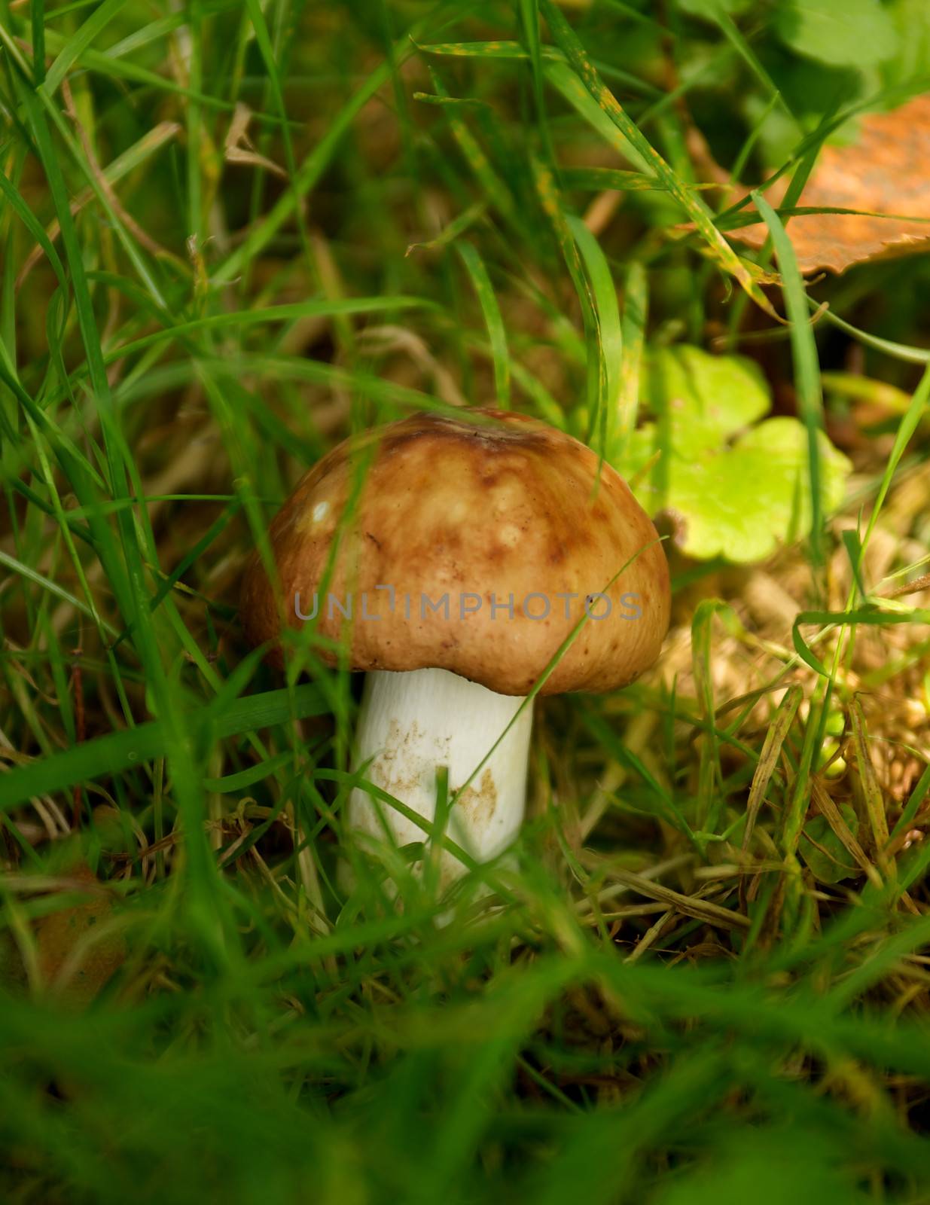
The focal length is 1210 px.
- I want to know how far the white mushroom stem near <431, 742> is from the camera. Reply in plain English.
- Close to 20.8 cm.
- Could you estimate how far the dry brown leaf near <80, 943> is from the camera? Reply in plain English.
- Approximately 17.4 cm.
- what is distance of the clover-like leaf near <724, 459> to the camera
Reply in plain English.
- Estimated at 24.9 cm.
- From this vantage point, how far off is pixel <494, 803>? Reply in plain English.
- Its depth is about 21.3 cm.
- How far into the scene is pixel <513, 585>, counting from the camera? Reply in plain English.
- About 18.3 cm from the camera.
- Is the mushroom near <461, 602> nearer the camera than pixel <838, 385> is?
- yes
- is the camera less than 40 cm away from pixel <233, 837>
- yes
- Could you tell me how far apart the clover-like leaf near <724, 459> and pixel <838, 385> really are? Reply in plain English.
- Around 5.3 cm, point to point.
